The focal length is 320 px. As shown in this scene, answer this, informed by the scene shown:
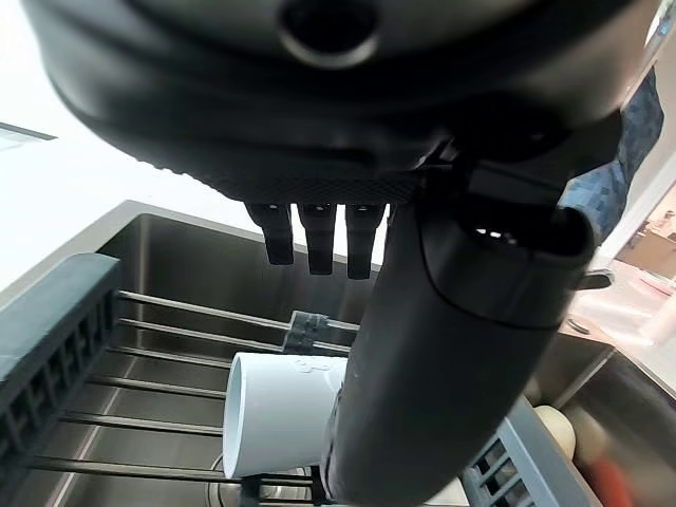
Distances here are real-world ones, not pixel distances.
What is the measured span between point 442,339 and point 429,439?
0.029 metres

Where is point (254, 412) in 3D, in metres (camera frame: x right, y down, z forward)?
(-0.058, 0.087, 0.190)

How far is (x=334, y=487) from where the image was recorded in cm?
9.6

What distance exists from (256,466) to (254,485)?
24mm

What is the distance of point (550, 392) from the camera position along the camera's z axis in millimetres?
518

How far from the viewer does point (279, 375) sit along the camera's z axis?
208 millimetres

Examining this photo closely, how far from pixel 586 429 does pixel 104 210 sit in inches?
27.66

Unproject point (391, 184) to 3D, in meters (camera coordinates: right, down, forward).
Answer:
(0.008, -0.017, 0.068)

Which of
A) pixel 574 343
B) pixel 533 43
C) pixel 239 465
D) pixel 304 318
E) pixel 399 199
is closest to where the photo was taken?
pixel 533 43

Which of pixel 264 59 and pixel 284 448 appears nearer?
pixel 264 59

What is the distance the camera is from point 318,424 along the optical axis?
20.2 cm

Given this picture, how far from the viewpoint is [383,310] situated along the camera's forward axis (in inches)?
2.68

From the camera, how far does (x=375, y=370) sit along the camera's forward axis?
7.1 centimetres

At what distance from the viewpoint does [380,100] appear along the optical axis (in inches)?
1.84

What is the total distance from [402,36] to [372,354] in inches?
2.29

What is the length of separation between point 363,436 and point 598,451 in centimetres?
57.2

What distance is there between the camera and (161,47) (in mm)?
40

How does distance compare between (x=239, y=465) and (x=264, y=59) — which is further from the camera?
(x=239, y=465)

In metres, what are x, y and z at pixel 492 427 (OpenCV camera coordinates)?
(0.031, 0.035, 0.071)

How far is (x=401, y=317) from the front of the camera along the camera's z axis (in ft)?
0.204

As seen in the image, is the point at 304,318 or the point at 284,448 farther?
the point at 304,318

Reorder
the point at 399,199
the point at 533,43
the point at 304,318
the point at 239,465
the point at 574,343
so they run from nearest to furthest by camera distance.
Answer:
the point at 533,43
the point at 399,199
the point at 239,465
the point at 304,318
the point at 574,343

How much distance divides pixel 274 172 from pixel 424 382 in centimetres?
5.0
